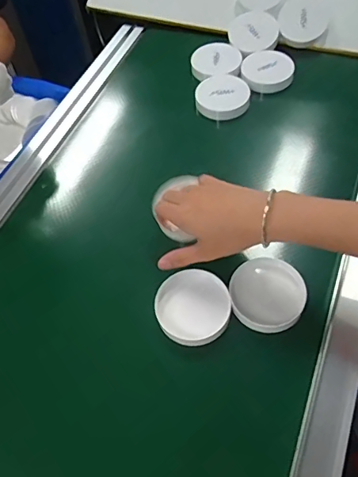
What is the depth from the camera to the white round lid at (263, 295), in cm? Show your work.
Opposite edges: (228, 292), (307, 292)
Physical size across the line of sight ≈ 8.2 cm
Size in pixels = 307 − 228 = 79 px
Focal length ≈ 460 px
Distance = focal length × physical size / size in pixels = 460 × 8.2 / 79 = 47.7 cm
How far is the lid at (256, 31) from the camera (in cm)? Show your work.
Opposite edges: (227, 33), (279, 33)
Physical size across the line of sight ≈ 8.1 cm
Size in pixels = 279 − 227 = 52 px
Distance = focal length × physical size / size in pixels = 460 × 8.1 / 52 = 71.7 cm
